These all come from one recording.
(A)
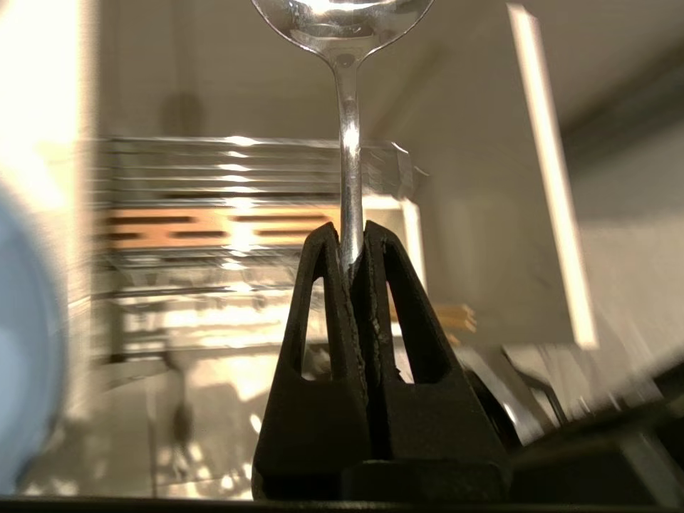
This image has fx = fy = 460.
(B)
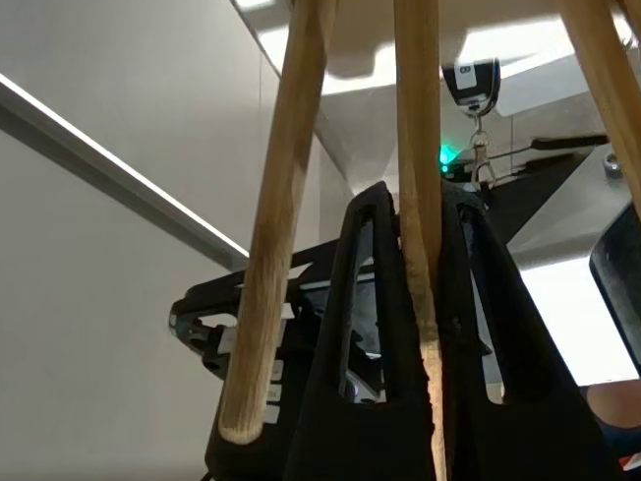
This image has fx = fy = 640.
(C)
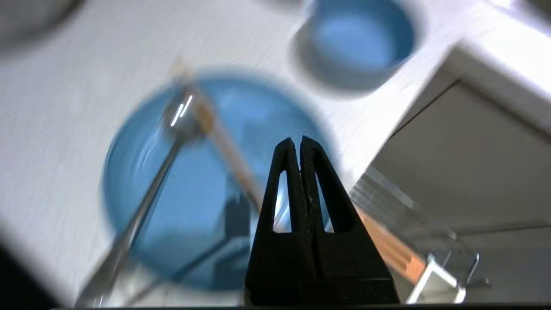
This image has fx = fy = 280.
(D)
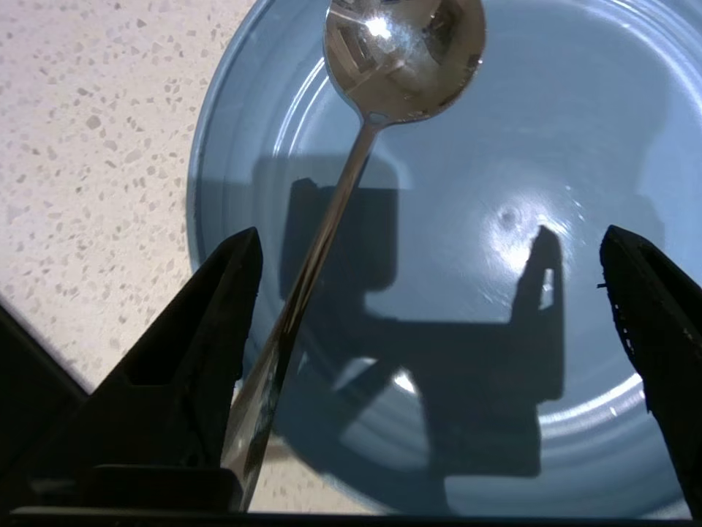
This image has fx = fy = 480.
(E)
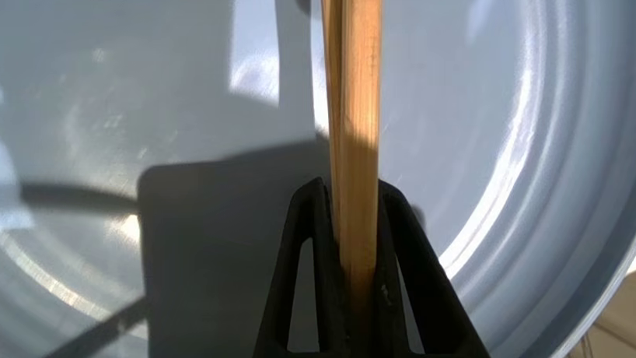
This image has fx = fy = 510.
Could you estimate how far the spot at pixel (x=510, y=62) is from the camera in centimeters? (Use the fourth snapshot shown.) 15.8 cm
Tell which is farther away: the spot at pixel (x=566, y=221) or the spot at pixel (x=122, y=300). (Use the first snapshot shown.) The spot at pixel (x=122, y=300)
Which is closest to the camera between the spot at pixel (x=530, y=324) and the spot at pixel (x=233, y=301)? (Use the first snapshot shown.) The spot at pixel (x=530, y=324)
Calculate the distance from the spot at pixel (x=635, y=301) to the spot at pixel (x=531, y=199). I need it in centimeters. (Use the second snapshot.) 7.9 cm
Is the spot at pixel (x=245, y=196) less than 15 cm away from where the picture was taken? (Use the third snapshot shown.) Nope
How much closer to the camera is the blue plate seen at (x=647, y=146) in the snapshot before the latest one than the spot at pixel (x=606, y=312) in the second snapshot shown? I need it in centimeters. 16.0 cm
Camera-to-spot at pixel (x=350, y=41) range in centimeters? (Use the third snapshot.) 31.7 cm
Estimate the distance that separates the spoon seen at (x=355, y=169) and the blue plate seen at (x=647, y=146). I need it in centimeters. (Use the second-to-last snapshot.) 9.8 cm
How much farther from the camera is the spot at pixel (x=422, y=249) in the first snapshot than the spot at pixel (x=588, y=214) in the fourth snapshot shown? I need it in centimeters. 42.0 cm
